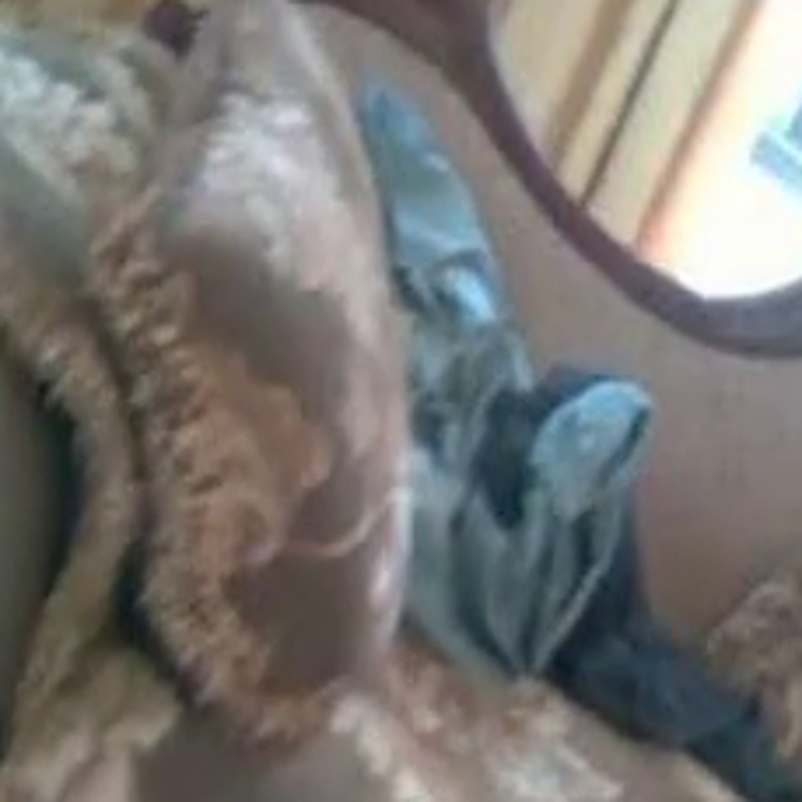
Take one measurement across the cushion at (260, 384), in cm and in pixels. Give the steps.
True size: about 57.4 cm
Opposite edges: (209, 20), (310, 728)
Apparent size = sqrt((310 - 209)^2 + (728 - 20)^2) = 715 px
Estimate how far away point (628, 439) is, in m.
1.11
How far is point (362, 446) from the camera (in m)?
0.78
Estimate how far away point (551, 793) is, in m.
0.96
